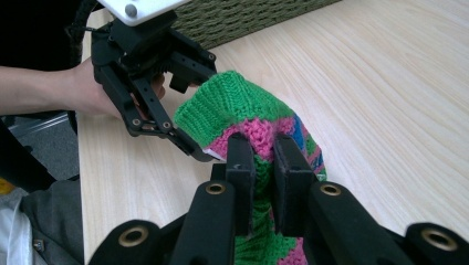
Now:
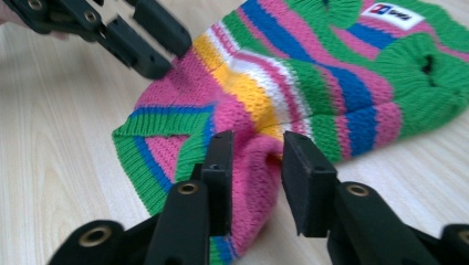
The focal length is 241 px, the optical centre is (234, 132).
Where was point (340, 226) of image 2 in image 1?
on the gripper
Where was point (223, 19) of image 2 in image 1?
hidden
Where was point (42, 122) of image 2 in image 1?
[145, 167]
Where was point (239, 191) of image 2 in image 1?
out of view
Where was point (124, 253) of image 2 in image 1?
on the gripper
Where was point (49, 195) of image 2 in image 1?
hidden
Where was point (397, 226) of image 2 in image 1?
on the gripper
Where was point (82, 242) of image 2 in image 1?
on the gripper
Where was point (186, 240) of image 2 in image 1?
on the gripper
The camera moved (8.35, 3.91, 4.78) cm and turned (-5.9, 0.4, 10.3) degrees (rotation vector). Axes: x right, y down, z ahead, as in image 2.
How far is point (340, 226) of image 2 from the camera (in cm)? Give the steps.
In image 1: it moves with the camera, so can't triangulate
Depth by eye ≈ 6.8 cm
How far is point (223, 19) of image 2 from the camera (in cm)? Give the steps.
In image 1: hidden, so can't triangulate
Depth by eye ≈ 20.8 cm
